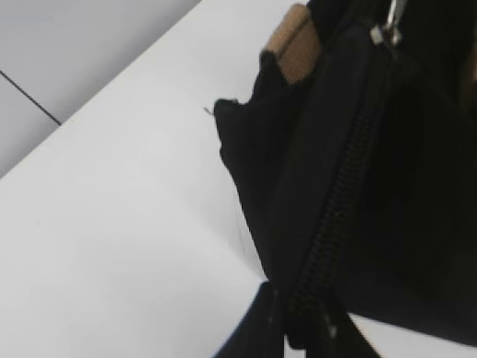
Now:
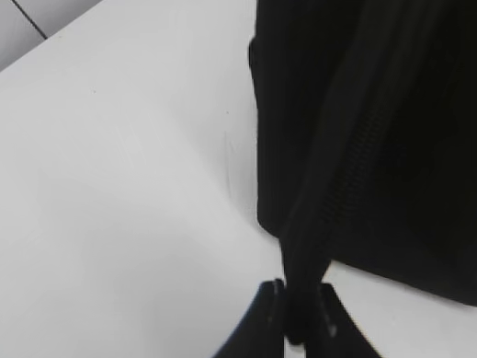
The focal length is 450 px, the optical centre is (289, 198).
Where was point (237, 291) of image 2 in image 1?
out of view
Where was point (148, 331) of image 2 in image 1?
out of view
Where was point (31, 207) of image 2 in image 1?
[47, 306]
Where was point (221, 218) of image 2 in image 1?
[226, 292]
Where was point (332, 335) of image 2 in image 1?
on the gripper
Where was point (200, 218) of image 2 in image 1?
[206, 295]
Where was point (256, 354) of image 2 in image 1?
on the gripper
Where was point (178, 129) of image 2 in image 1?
[177, 211]
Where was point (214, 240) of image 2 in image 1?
[221, 315]
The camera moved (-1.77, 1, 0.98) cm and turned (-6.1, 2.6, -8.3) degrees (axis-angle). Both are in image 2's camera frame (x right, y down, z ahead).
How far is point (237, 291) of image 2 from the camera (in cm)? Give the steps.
Same point in image 1: out of view, so can't triangulate
Estimated depth ≈ 27.4 cm
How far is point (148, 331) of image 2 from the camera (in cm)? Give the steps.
Same point in image 1: out of view, so can't triangulate
Estimated depth ≈ 27.3 cm
